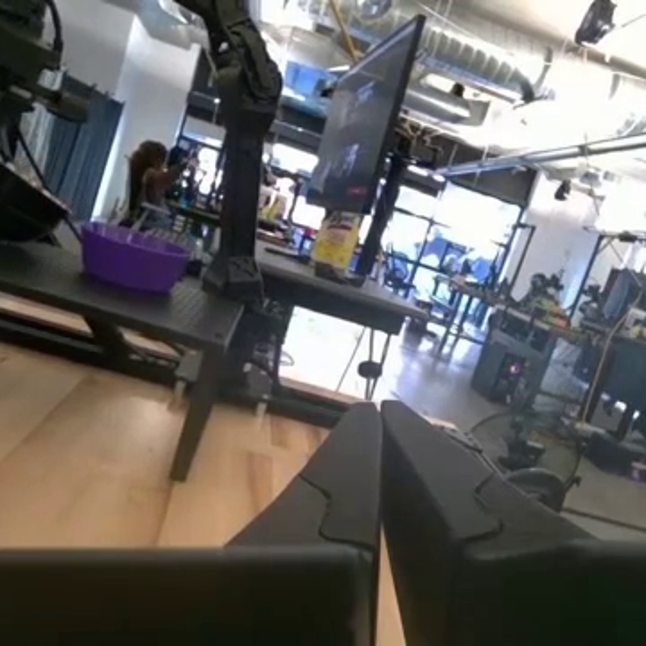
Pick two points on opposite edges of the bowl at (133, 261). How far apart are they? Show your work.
Actual size ≈ 9.8 cm
Edges: (83, 244), (181, 276)
Apparent size = √((181 - 83)² + (276 - 244)²) = 103 px
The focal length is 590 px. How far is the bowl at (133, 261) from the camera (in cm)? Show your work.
Depth = focal length · actual size / apparent size = 590 · 9.8 / 103 = 56.1 cm
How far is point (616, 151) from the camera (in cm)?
420.2
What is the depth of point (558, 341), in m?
3.93
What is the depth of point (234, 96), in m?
0.66
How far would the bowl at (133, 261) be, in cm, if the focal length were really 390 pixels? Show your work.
Depth = focal length · actual size / apparent size = 390 · 9.8 / 103 = 37.1 cm
